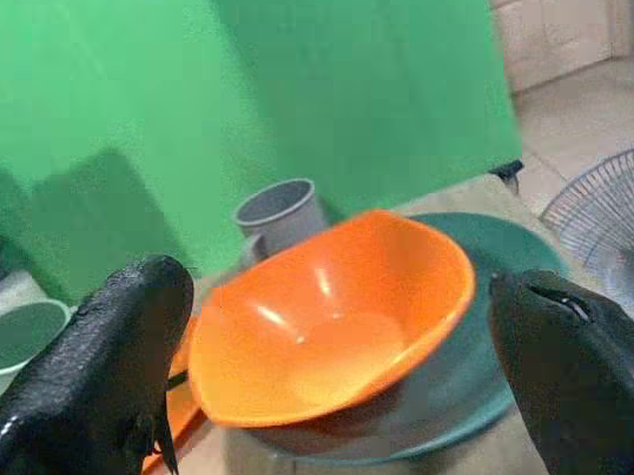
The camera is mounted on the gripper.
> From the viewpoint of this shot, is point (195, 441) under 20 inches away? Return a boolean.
True
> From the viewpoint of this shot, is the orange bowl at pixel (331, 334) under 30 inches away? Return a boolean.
True
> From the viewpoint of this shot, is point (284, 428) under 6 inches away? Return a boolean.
False
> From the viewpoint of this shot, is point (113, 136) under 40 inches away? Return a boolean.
True
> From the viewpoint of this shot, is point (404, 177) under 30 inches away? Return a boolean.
True
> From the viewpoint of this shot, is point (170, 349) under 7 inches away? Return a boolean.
True
